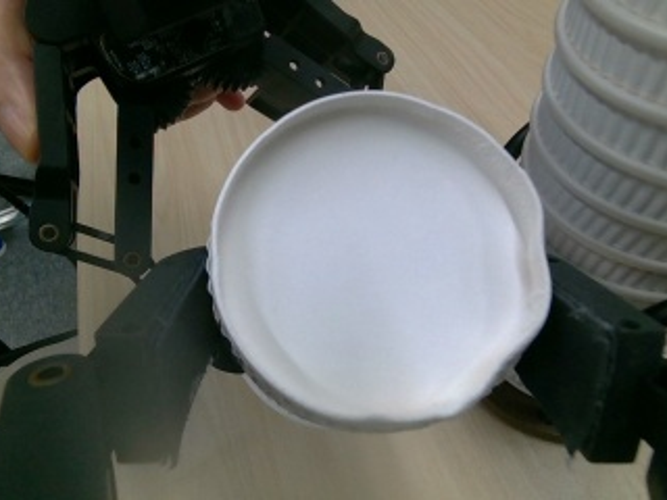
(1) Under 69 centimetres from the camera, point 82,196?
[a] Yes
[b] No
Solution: a
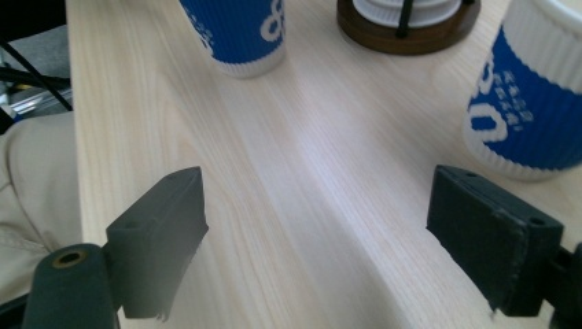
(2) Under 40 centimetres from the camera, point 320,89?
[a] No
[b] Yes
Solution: b
